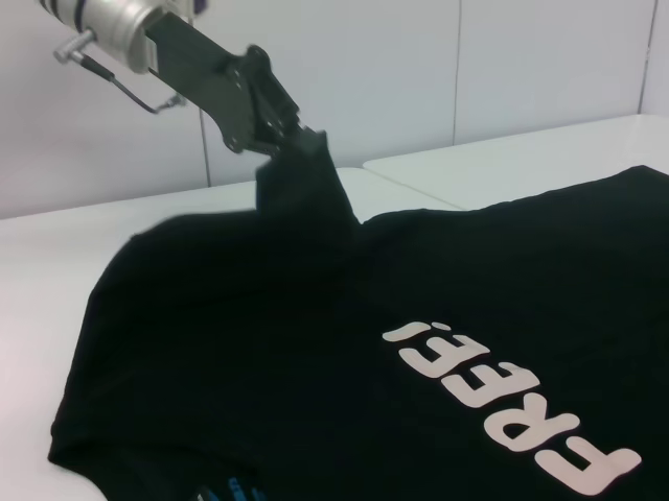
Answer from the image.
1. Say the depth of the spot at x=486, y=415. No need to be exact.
35 centimeters
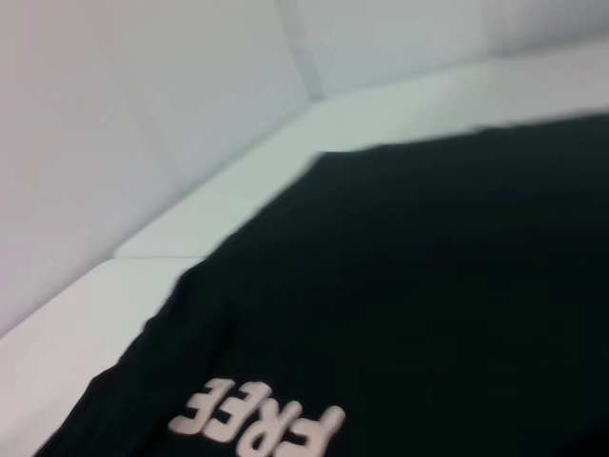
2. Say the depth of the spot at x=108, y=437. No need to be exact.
47 centimeters
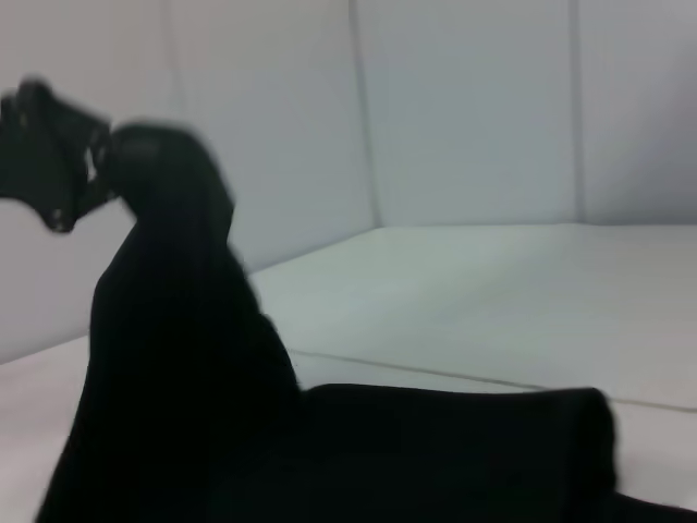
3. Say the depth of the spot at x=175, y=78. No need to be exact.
94 centimeters
